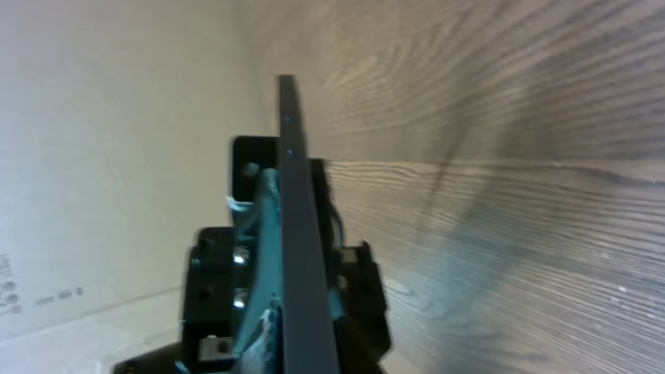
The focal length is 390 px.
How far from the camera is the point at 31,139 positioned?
717 mm

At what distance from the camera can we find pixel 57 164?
29.22 inches

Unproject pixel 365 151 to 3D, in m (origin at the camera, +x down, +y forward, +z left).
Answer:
(-0.044, 0.493, -0.041)

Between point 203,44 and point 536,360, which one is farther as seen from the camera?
point 203,44

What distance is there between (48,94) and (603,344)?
0.90 m

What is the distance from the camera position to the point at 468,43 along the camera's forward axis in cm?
31.1

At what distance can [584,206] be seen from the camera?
25.9 cm

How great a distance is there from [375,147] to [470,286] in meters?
0.19

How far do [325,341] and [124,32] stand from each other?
86.6cm

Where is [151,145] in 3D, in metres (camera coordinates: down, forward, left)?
(-0.087, 0.805, 0.381)

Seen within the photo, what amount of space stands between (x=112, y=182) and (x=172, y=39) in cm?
32.1

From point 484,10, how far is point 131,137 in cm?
72.7

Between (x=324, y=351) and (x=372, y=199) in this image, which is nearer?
(x=324, y=351)

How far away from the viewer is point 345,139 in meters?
0.54

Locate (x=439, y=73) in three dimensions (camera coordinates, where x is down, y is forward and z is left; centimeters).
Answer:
(-10.1, 34.8, -9.5)

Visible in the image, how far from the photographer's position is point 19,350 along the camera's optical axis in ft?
2.50

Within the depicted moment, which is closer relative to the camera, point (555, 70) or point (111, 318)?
point (555, 70)

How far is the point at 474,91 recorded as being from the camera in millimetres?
317

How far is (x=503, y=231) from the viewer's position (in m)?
0.33

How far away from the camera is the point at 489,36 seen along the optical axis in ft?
0.96

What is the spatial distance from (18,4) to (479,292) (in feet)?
2.88

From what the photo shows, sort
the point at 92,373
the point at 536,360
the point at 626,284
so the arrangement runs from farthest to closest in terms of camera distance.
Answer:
the point at 92,373 → the point at 536,360 → the point at 626,284

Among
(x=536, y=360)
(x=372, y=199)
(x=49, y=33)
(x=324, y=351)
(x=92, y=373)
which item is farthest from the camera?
(x=92, y=373)
